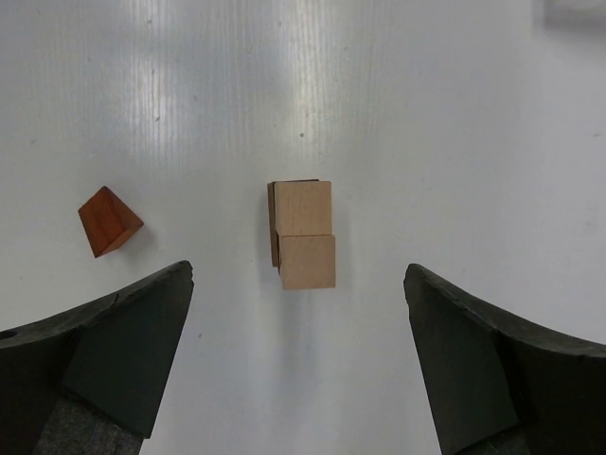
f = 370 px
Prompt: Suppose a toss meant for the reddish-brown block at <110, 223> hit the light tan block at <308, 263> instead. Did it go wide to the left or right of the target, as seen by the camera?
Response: right

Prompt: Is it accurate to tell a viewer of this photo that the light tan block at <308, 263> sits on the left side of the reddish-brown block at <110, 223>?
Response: no

